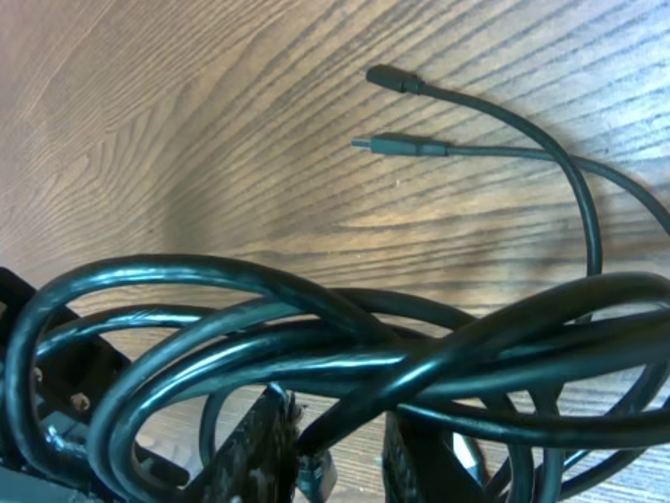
For the fingers to point straight at the small black plug at (384,74), how much horizontal and vertical travel is needed?
A) 0.02 metres right, then 0.05 metres down
B) 0.02 metres right, then 0.05 metres up
B
Along the direction of approach, how far does the small black plug at (384,74) lie ahead of the tips?
A) 0.17 metres
B) 0.59 metres
C) 0.31 metres
A
